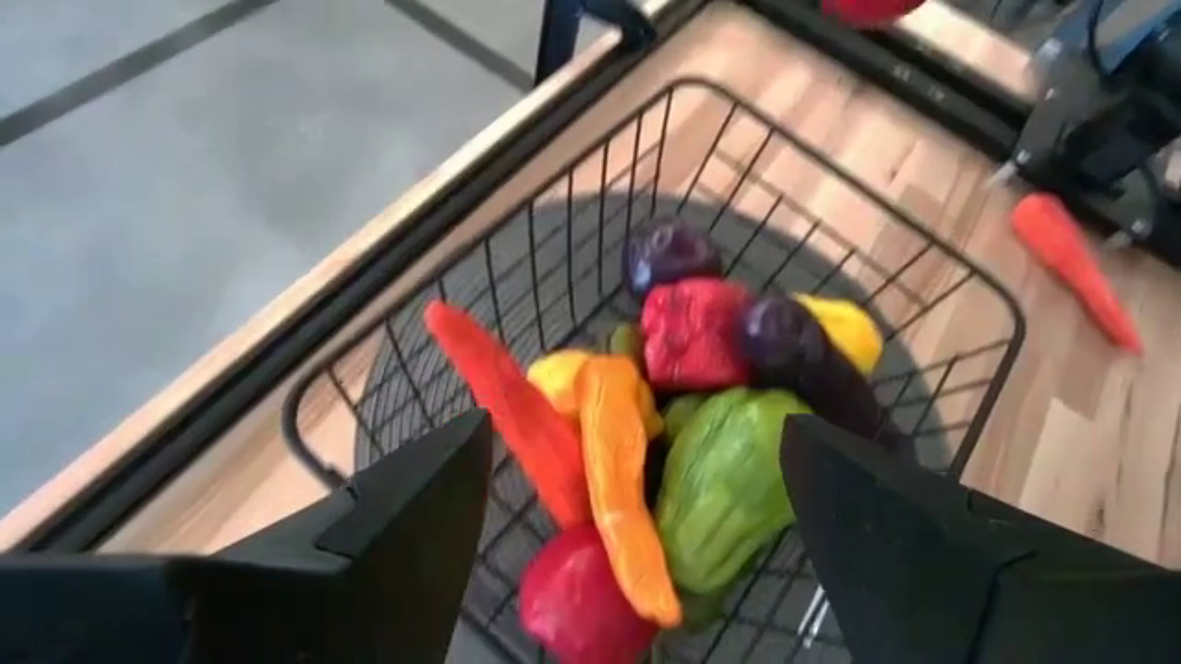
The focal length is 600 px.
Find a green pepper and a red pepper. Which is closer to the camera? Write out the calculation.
Green pepper: pixel (724, 508), depth ≈ 26.6 cm
Red pepper: pixel (691, 316), depth ≈ 30.9 cm
Comparison: 26.6 < 30.9
Closer: green pepper
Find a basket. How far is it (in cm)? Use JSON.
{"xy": [550, 314], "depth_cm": 39.1}
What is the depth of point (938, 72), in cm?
56.3
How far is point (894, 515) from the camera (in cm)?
7.5
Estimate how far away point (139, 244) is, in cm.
133.1
